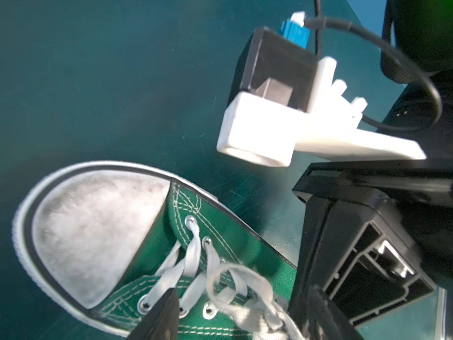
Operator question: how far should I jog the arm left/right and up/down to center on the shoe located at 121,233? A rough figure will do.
Left: 6cm and up: 2cm
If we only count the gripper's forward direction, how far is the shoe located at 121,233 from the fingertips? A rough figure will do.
Around 2cm
